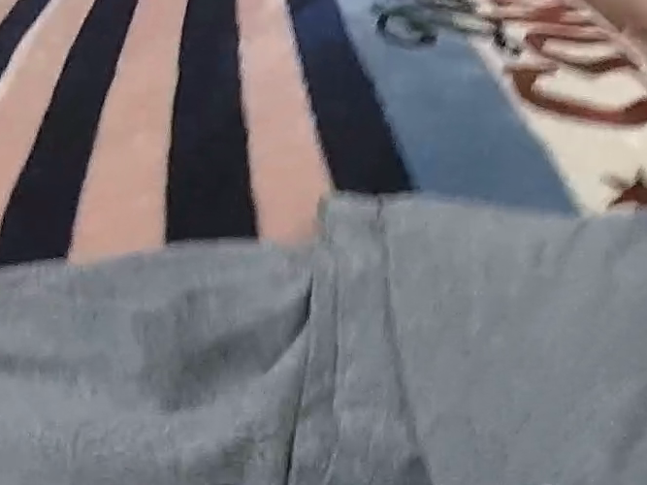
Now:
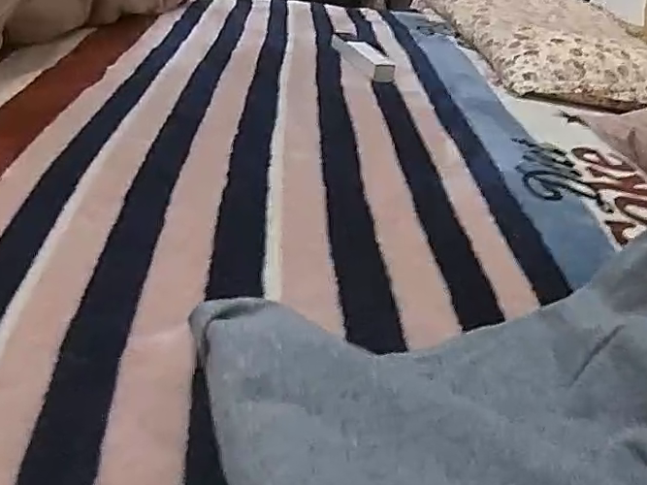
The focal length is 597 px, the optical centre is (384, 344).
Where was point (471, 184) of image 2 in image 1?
[287, 43]
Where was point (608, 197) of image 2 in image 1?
[516, 33]
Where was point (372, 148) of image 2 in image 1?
[151, 27]
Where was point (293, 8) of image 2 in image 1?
out of view
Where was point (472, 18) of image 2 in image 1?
out of view
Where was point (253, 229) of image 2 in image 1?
out of view
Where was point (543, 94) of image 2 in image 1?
out of view
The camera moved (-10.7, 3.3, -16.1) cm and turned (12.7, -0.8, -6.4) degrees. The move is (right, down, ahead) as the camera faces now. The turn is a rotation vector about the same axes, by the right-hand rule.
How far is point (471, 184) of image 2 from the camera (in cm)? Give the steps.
Same point in image 1: (287, 43)
Lens distortion: too large to triangulate
Estimated depth ≈ 48.5 cm
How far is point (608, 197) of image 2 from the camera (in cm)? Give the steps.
Same point in image 1: (516, 33)
Lens distortion: too large to triangulate
Estimated depth ≈ 51.8 cm
